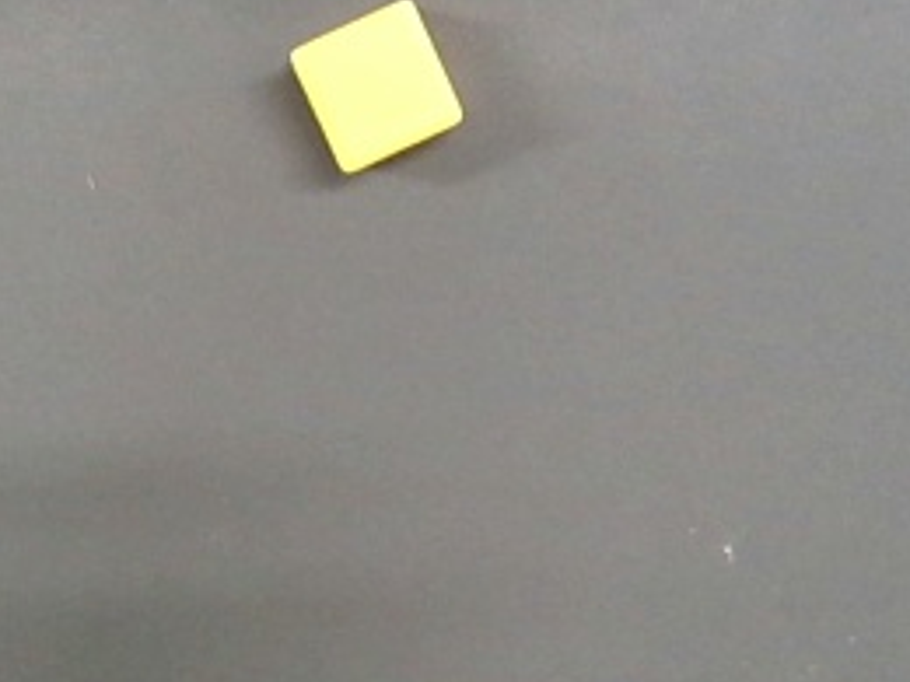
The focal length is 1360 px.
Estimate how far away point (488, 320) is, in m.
0.565
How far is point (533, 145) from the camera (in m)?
0.551
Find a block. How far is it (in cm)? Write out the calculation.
Pixel: (376, 82)
Opposite edges: (349, 26), (405, 147)
Size in the image = √((405 − 349)² + (147 − 26)²) = 133 px
Actual size ≈ 4.9 cm
Distance from the camera = focal length × actual size ÷ size in the image = 1360 × 4.9 ÷ 133 = 50.1 cm
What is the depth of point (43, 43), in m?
0.554
